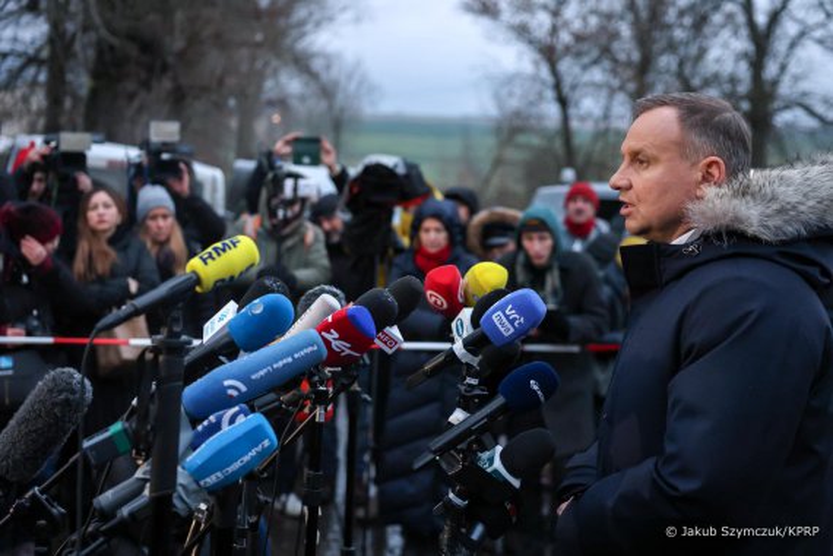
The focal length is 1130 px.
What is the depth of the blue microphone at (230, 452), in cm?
251.2
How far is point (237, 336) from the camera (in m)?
2.713
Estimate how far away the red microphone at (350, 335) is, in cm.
309.0
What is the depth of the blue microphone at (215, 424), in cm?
275.2
